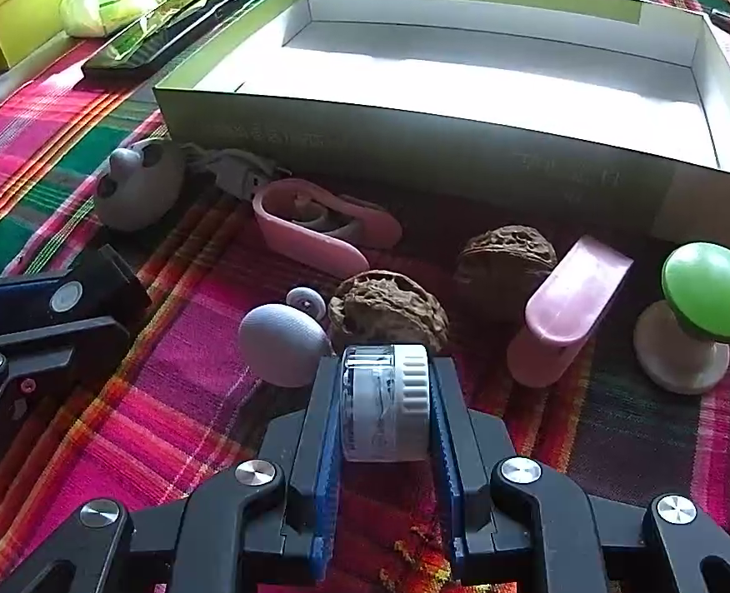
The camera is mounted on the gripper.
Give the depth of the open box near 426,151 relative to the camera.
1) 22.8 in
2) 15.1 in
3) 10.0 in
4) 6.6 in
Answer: 4
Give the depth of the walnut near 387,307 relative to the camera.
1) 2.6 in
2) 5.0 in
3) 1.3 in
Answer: 2
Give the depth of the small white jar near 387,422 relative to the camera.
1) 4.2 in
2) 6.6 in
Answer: 1
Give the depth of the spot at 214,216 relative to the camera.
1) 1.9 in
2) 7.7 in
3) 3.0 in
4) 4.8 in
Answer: 2
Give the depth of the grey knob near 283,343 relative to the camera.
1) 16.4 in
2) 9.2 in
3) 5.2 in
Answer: 3
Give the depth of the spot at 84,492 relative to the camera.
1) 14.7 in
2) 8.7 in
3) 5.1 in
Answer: 3
